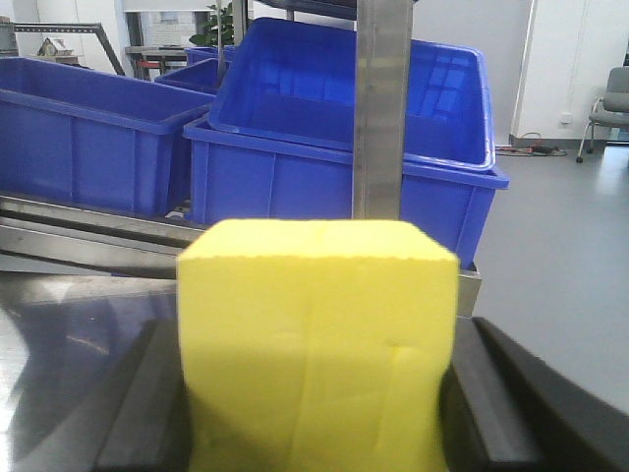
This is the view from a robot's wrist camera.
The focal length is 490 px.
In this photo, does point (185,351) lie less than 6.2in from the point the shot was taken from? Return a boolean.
true

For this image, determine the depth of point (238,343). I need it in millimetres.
approx. 88mm

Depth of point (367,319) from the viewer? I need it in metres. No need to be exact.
approx. 0.09m

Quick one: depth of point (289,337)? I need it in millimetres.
approx. 91mm

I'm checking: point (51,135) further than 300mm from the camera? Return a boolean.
true

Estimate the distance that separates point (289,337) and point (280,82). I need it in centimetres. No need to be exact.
approx. 94cm

